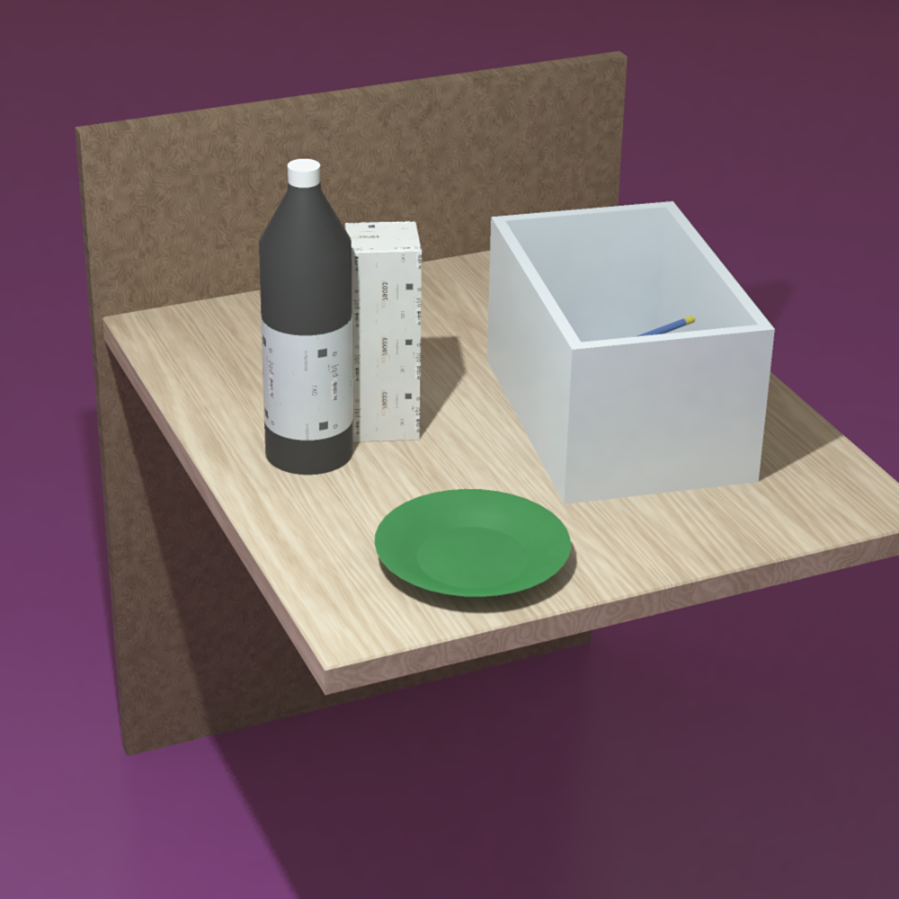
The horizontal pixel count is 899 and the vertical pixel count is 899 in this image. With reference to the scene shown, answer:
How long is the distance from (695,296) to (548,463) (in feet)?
0.81

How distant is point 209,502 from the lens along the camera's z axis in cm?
211.3

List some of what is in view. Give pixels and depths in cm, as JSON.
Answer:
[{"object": "plate", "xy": [472, 542], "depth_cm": 201.6}]

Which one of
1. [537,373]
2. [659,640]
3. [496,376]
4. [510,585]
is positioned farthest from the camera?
[659,640]

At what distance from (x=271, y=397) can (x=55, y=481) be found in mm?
1267

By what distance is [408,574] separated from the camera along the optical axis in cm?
194.9

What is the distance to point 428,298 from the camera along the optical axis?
8.067 feet

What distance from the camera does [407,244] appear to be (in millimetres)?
2086

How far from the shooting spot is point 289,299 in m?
2.03

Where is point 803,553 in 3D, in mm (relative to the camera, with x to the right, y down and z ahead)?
(332, 97, 2018)

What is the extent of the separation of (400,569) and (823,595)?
1.25 meters

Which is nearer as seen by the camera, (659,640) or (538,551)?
(538,551)

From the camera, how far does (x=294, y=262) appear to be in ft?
6.58

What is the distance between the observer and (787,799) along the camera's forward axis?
2670 mm

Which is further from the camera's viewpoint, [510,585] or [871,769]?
[871,769]

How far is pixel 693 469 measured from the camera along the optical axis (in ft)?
6.89

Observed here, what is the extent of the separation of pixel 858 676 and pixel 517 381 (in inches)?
35.94

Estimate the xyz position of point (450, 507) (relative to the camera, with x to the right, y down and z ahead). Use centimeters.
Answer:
(0.1, 5.5, 205.0)
